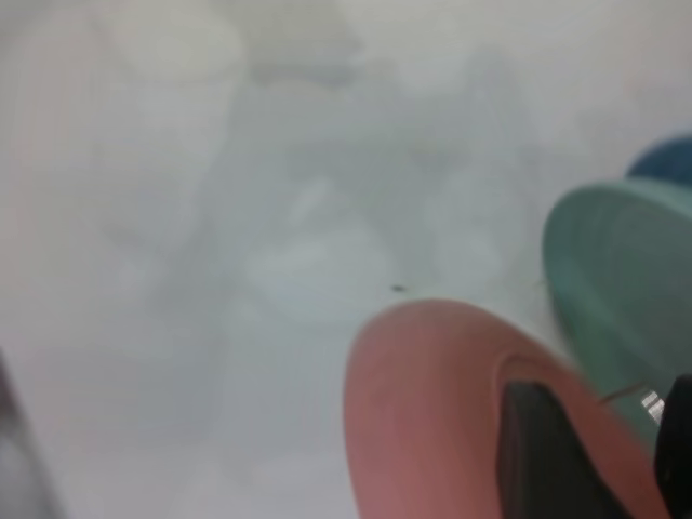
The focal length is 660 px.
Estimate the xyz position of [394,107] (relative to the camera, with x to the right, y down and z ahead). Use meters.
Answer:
(0.036, -0.105, 0.437)

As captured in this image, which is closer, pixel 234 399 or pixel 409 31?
pixel 234 399

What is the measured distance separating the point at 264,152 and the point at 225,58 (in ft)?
0.297

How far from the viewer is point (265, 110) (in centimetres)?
46.1

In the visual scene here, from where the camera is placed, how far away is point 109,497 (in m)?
0.389

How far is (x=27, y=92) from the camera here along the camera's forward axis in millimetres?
518

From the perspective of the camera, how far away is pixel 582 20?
1.411ft

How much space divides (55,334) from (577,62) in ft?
1.245

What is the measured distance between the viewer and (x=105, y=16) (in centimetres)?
52.9

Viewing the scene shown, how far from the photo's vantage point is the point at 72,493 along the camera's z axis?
39.5 cm

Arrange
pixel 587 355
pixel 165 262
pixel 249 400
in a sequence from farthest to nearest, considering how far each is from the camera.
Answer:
pixel 165 262 → pixel 249 400 → pixel 587 355

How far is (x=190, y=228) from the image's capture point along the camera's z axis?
0.439 meters

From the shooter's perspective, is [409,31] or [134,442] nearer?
[134,442]

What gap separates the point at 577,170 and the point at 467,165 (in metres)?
0.064

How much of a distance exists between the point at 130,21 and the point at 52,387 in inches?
11.33

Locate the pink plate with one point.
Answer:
(433,401)

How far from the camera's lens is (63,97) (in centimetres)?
50.7

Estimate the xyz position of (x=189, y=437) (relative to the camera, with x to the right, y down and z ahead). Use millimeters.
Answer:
(-88, 101, 389)
